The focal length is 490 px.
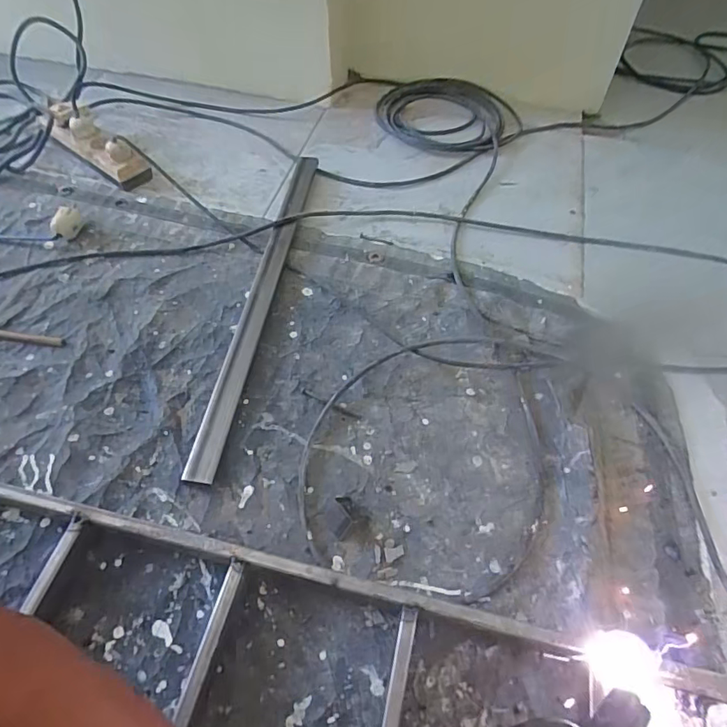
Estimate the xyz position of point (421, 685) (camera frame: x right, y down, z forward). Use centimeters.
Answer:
(5.1, 28.2, 43.2)

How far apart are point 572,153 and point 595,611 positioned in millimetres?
767

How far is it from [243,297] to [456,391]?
32.4 centimetres

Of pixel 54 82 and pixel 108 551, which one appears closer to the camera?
pixel 108 551

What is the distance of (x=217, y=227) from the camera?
76.6cm

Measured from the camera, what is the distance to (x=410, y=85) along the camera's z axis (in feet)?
3.33

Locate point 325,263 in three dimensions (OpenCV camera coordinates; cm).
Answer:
(-5.7, -15.0, 73.5)

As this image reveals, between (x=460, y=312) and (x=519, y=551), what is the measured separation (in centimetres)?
31.7

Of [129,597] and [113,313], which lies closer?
[129,597]

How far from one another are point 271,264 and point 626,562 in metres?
0.57

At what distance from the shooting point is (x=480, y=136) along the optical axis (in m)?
0.92

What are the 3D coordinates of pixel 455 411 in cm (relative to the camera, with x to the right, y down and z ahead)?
(11.0, 5.7, 58.9)

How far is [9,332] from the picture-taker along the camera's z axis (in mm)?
643

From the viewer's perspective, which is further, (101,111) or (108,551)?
(101,111)

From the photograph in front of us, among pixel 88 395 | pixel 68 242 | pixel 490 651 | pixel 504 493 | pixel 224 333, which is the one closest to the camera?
pixel 490 651

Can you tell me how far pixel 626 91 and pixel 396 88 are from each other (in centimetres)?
50.7

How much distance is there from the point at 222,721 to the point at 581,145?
1.02 meters

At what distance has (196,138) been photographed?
3.043 feet

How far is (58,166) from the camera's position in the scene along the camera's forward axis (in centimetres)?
87.1

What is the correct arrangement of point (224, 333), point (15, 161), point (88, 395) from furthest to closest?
point (15, 161) > point (224, 333) > point (88, 395)

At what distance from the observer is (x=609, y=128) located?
978 mm

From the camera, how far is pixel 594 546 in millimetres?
488

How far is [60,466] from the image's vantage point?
1.771 feet
